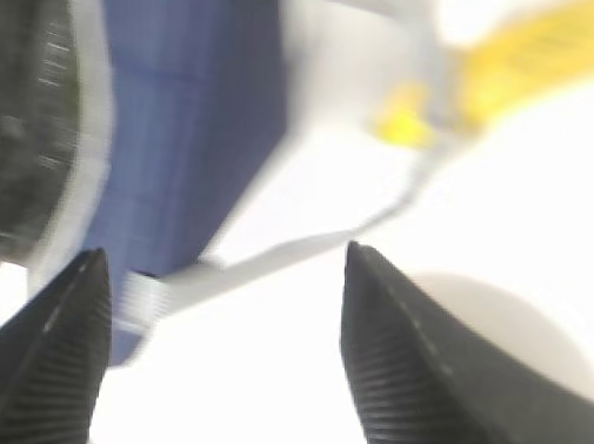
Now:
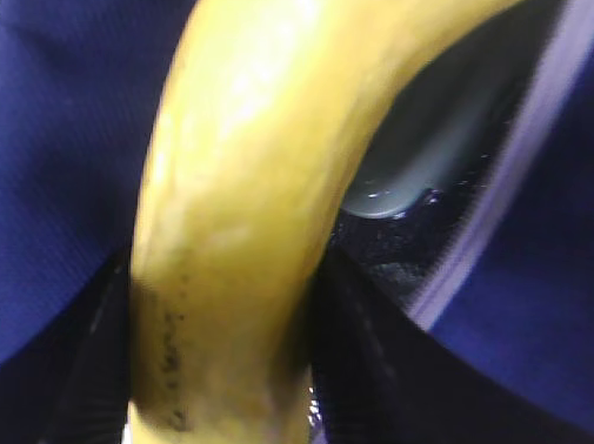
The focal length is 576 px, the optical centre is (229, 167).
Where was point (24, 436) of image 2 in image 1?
on the gripper
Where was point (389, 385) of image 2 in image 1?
on the gripper
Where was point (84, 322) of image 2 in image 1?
on the gripper
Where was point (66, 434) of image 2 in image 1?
on the gripper
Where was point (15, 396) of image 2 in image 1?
on the gripper
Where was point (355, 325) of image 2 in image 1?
on the gripper
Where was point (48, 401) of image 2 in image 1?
on the gripper
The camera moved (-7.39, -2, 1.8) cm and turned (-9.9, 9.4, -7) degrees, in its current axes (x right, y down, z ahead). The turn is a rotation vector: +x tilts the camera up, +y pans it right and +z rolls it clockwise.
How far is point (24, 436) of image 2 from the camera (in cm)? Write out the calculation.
Same point in image 1: it moves with the camera, so can't triangulate
Depth ~ 6.1 cm
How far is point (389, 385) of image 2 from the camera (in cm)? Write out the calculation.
Same point in image 1: it moves with the camera, so can't triangulate
Depth ~ 7.2 cm
